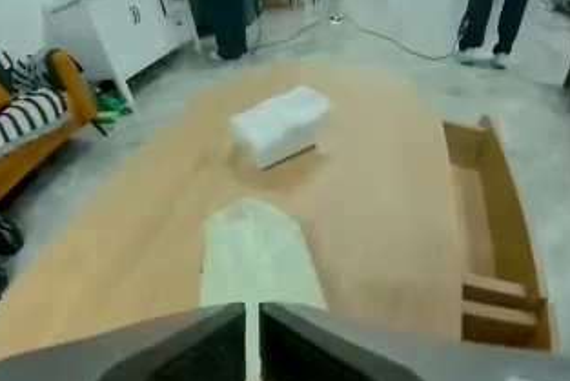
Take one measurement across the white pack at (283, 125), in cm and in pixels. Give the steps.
Actual span: about 8.2 cm
Endpoints: (271, 99), (297, 154)
Span in pixels = sqrt((297 - 271)^2 + (154 - 99)^2) = 61 px
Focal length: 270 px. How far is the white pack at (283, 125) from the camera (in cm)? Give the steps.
Distance = focal length * actual span / span in pixels = 270 * 8.2 / 61 = 36.3 cm
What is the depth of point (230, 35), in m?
1.884
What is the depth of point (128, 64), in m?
1.678
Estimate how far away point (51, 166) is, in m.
1.352
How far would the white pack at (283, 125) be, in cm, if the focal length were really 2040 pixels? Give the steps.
Distance = focal length * actual span / span in pixels = 2040 * 8.2 / 61 = 274.2 cm
